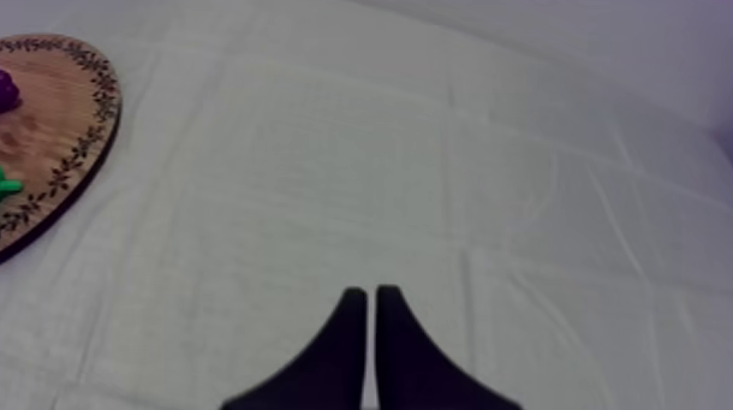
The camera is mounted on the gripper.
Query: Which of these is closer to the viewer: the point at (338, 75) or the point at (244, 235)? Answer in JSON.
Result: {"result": "point at (244, 235)"}
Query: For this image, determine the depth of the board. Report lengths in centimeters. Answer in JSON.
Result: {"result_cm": 32.8}
